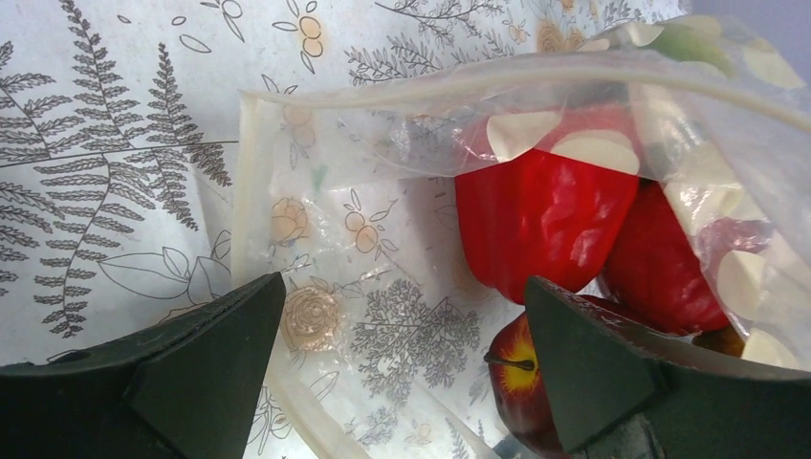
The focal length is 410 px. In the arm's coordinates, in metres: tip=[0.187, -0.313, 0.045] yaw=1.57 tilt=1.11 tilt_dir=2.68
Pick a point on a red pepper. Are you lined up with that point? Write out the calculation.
Red pepper: at (541, 203)
Where the gripper would land if lowered straight down: (344, 281)
Offset right in the picture: about 0.049 m
Offset up in the picture: about 0.032 m
Picture right, in the arm's axes = (cos(yaw), sin(yaw)) = (cos(1.57), sin(1.57)) = (0.001, 1.000)
Picture up, in the arm's axes = (-sin(yaw), cos(yaw)) = (-1.000, 0.001)
Move = offset right * picture right + offset up * picture up = 0.049 * (0.001, 1.000) + 0.032 * (-1.000, 0.001) = (-0.032, 0.049) m
New position = tip + move = (0.187, -0.313) + (-0.032, 0.049) = (0.155, -0.264) m
Length of the move = sqrt((-0.032)^2 + 0.049^2) = 0.059 m
Lined up (within 0.02 m)? 0.059 >= 0.02, so no
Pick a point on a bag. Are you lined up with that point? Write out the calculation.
Bag: at (347, 224)
Where the gripper would land if lowered straight down: (344, 281)
Offset right in the picture: about 0.001 m
Offset up in the picture: about 0.025 m
Picture right, in the arm's axes = (cos(yaw), sin(yaw)) = (cos(1.57), sin(1.57)) = (0.001, 1.000)
Picture up, in the arm's axes = (-sin(yaw), cos(yaw)) = (-1.000, 0.001)
Move = offset right * picture right + offset up * picture up = 0.001 * (0.001, 1.000) + 0.025 * (-1.000, 0.001) = (-0.025, 0.001) m
New position = tip + move = (0.187, -0.313) + (-0.025, 0.001) = (0.162, -0.312) m
Length of the move = sqrt((-0.025)^2 + 0.001^2) = 0.025 m
Lined up (within 0.02 m)? 0.025 >= 0.02, so no
